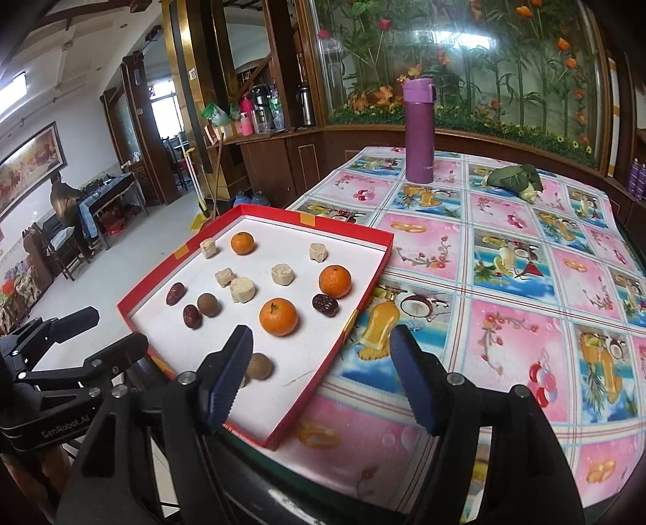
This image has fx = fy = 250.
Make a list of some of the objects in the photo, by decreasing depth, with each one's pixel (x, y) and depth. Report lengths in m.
- wooden chair: [176, 166]; 3.196 m
- pink bottle: [247, 128]; 1.588 m
- silver black thermos: [260, 93]; 1.487 m
- silver black thermos: [304, 93]; 1.344 m
- purple thermos bottle: [419, 95]; 0.355 m
- red shallow box: [284, 253]; 0.323 m
- beige candy cube: [208, 247]; 0.321 m
- beige candy cube: [318, 252]; 0.297 m
- beige candy cube: [224, 277]; 0.276 m
- beige candy cube: [282, 274]; 0.271 m
- dried red date: [177, 290]; 0.270 m
- beige candy cube: [242, 289]; 0.255 m
- dried red date: [192, 318]; 0.233 m
- dried red date: [326, 305]; 0.233 m

